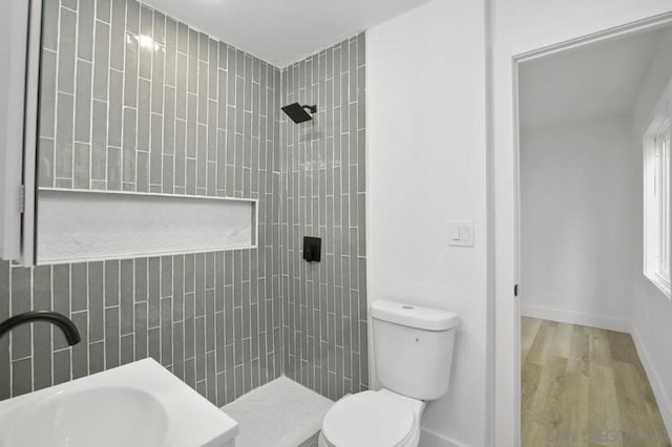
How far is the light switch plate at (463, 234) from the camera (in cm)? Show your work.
Endpoints: (461, 221), (461, 247)
True size ≈ 12.3 cm
Size in pixels = 247 − 221 = 26 px
Focal length ≈ 320 px
Depth = focal length × true size ÷ size in pixels = 320 × 12.3 ÷ 26 = 151.4 cm
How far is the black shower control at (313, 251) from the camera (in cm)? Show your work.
Endpoints: (312, 236), (312, 262)
True size ≈ 17.3 cm
Size in pixels = 262 − 236 = 26 px
Depth = focal length × true size ÷ size in pixels = 320 × 17.3 ÷ 26 = 212.9 cm
